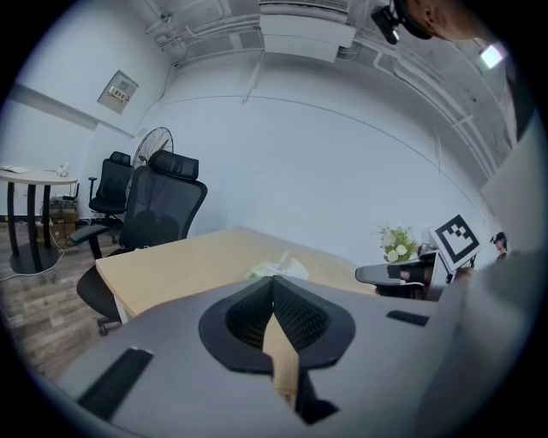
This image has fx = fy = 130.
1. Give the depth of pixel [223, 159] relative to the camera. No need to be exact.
Approximately 1160 mm.
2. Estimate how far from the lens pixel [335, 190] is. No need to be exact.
1051 mm from the camera.
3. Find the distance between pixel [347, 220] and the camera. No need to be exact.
Approximately 1041 mm.
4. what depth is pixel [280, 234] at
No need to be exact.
That's 1104 mm.
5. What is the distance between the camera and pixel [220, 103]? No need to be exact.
Somewhere near 1168 mm.
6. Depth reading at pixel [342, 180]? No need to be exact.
About 1043 mm.
